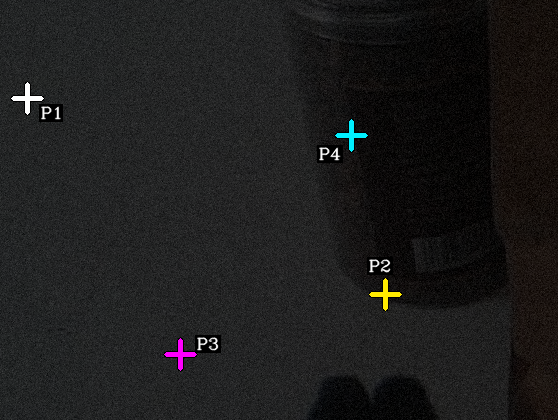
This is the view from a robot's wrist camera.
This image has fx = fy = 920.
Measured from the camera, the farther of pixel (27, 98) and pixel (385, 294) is pixel (27, 98).
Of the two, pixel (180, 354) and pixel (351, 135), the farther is pixel (180, 354).
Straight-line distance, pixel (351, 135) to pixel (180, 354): 10.5cm.
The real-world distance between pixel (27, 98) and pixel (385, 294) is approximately 22.3cm.
